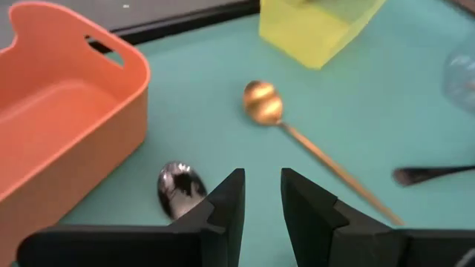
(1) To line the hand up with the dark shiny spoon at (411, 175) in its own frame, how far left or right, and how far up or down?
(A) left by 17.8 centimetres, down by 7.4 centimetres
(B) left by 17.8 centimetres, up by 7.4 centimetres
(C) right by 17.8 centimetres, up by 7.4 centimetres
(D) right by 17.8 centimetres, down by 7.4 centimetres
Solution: D
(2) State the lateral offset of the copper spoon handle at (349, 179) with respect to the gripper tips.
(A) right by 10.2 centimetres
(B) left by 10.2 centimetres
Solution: A
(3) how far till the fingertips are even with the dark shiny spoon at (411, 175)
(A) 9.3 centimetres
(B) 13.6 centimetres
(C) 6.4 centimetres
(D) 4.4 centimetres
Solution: B
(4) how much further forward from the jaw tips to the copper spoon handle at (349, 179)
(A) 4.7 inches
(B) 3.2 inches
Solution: A
